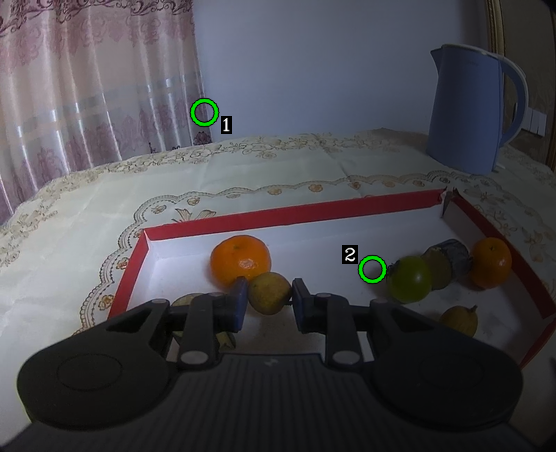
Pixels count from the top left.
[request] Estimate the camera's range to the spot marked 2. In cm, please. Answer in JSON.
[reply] {"value_cm": 20.2}
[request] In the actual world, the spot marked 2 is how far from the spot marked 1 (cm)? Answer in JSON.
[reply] {"value_cm": 118.8}
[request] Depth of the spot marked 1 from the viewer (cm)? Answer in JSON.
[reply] {"value_cm": 116.3}
